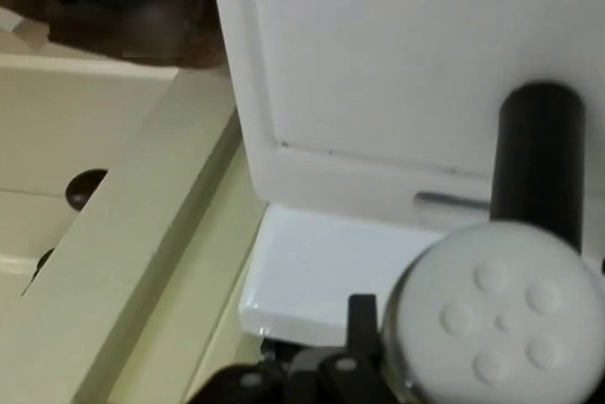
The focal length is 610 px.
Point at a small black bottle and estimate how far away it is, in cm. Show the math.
Position in the image: (541, 158)
Opposite edges: (494, 163), (583, 166)
Size in the image = √((583 − 494)² + (166 − 163)²) = 89 px
Physical size ≈ 3.8 cm
Depth = focal length × physical size ÷ size in the image = 610 × 3.8 ÷ 89 = 26.0 cm
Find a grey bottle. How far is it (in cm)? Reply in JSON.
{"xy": [499, 331], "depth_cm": 12.4}
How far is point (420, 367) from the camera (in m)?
0.124
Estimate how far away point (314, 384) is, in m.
0.125
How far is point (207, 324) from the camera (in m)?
0.463
